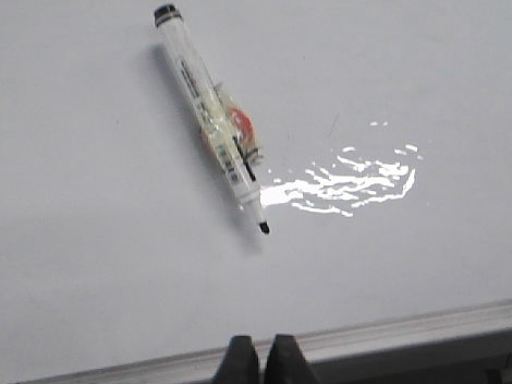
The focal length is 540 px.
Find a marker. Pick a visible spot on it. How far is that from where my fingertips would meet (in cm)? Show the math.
Where the fingertips would meet: at (260, 374), depth ≈ 11.6 cm
Marker: at (226, 126), depth ≈ 29.3 cm
Forward = object depth - fingertip depth = 29.3 - 11.6 = 17.7 cm
Right of the fingertips ≈ -1.9 cm
Down from the fingertips ≈ -8.5 cm
Distance = sqrt(forward^2 + right^2 + down^2) = sqrt(17.7^2 + (-1.9)^2 + (-8.5)^2) = 19.7 cm
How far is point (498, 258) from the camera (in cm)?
33.7
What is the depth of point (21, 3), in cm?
30.2
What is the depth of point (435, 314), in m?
0.333
